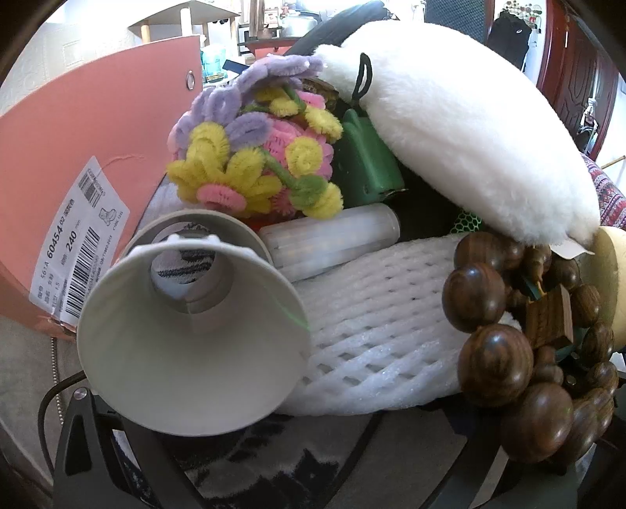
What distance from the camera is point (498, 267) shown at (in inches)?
3.11

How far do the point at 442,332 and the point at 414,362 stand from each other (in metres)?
0.02

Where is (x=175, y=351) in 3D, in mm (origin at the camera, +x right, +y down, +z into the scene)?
(-58, 37, 87)

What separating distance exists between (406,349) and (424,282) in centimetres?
3.3

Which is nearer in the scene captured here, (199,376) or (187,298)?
(199,376)

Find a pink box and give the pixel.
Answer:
[78,129]

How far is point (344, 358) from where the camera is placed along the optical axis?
84 millimetres

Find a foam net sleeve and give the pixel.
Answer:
(384,325)

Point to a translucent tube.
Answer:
(333,235)

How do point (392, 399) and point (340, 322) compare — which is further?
point (340, 322)

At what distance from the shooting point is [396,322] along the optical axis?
8.9 centimetres

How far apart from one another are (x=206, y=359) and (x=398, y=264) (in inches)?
3.69

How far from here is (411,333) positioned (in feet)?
0.28

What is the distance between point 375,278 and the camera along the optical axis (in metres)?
0.10

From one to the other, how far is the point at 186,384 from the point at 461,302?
104 millimetres

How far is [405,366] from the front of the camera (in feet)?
0.25

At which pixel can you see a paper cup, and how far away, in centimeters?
(188, 345), 9.3 centimeters

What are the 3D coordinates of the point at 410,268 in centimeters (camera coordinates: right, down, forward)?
(4.5, 0.2, 10.3)

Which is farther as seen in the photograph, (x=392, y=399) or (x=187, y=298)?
(x=187, y=298)

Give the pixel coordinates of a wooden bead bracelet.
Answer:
(509, 352)

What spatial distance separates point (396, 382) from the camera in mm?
76

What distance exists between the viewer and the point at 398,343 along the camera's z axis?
0.272 ft

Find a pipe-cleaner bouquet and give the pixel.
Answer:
(254, 157)
